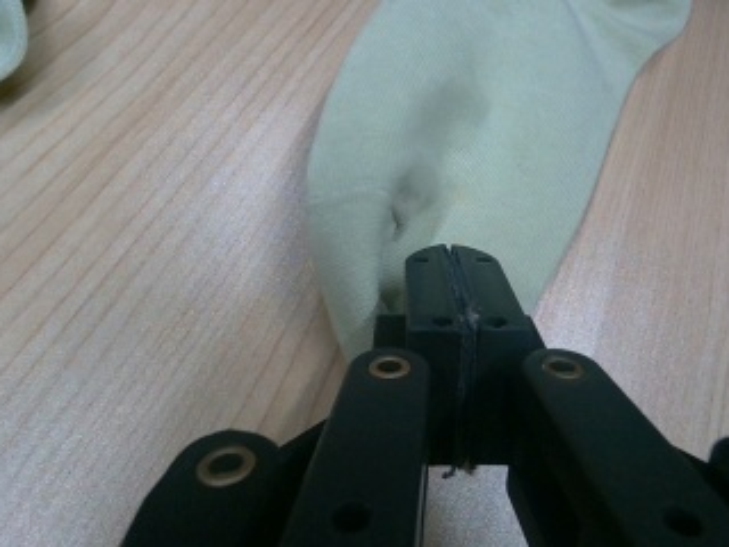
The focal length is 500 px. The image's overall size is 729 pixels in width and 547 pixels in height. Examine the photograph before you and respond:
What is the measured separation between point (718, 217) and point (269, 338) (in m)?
0.13

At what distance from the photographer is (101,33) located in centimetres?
14.3

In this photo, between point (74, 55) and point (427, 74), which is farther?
point (74, 55)

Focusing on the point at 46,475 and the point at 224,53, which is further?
the point at 224,53

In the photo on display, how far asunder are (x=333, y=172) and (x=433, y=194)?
23 mm

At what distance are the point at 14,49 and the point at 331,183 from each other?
8.6cm

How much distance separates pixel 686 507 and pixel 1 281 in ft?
0.41

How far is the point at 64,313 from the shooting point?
0.11m

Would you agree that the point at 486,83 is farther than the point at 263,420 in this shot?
Yes

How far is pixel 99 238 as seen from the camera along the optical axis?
0.378ft

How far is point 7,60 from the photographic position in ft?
0.40

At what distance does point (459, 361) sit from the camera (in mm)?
75

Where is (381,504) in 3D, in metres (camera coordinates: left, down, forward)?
(-0.002, 0.023, 0.048)

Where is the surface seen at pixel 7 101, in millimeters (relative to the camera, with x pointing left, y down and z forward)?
(89, -43, 130)

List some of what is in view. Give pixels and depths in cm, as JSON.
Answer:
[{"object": "sock", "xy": [477, 126], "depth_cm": 13.5}]

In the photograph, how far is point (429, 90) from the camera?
0.12 meters

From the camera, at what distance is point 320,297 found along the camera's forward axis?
0.11 m

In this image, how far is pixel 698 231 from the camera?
0.13 meters
